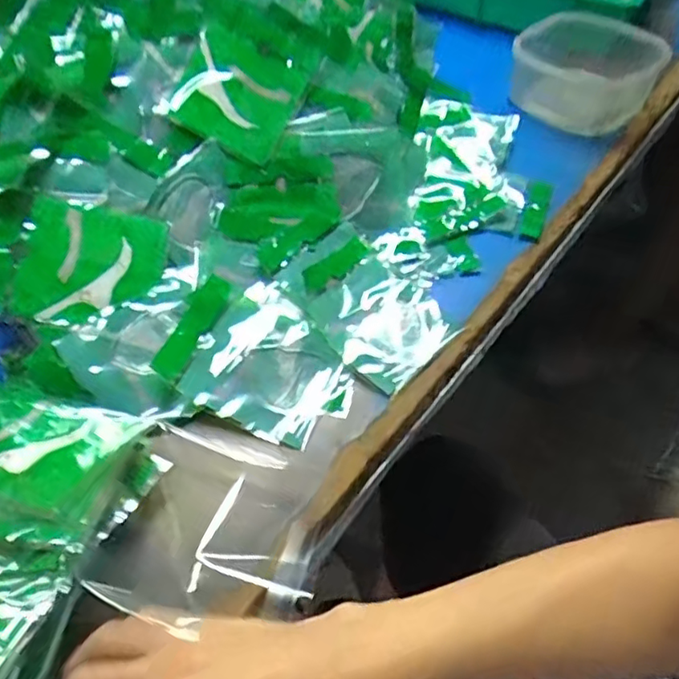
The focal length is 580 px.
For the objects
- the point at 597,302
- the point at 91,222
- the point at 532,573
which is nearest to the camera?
the point at 532,573

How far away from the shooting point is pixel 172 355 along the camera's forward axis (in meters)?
0.46

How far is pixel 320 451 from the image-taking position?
432mm

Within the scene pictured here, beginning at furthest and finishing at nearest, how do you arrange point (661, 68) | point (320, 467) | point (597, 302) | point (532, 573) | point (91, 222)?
point (597, 302)
point (661, 68)
point (91, 222)
point (320, 467)
point (532, 573)

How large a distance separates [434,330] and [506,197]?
0.20m

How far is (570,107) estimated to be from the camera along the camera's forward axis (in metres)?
0.71

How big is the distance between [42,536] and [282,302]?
0.26m

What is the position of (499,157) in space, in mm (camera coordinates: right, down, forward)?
(179, -203, 650)

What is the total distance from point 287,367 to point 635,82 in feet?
1.67

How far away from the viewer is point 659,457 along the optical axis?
48.79 inches

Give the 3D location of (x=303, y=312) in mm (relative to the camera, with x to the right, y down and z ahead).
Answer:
(-30, -23, 495)

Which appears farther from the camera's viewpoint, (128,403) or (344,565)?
(344,565)

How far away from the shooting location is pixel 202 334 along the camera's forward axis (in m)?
0.47

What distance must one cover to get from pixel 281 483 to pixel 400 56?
527 mm

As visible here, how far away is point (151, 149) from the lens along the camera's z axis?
0.51 meters

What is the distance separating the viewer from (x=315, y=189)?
1.801 ft

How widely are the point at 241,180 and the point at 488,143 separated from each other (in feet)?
0.96

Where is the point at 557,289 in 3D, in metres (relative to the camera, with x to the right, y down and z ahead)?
(0.516, -0.119, 1.380)

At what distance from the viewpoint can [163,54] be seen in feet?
1.75

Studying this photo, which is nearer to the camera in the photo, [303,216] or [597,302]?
[303,216]

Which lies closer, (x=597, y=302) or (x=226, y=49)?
(x=226, y=49)

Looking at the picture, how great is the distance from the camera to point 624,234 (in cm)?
124.1

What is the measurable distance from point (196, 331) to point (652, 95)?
607 millimetres
